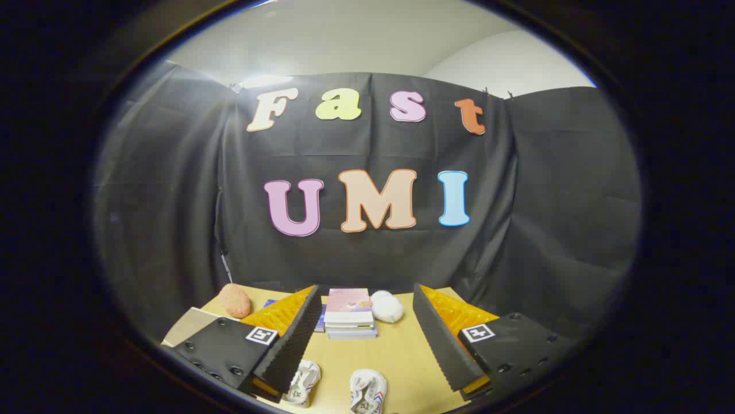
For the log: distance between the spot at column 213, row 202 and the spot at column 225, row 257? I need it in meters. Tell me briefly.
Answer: Straight-line distance, the spot at column 213, row 202 to the spot at column 225, row 257: 0.363m.
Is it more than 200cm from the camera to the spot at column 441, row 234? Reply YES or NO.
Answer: NO
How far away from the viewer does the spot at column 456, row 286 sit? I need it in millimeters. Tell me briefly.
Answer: The spot at column 456, row 286 lies at roughly 926mm from the camera.
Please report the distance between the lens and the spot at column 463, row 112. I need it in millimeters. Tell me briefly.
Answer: From the viewpoint of this photo, the spot at column 463, row 112 is 857mm away.
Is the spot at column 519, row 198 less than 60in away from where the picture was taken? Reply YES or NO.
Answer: YES
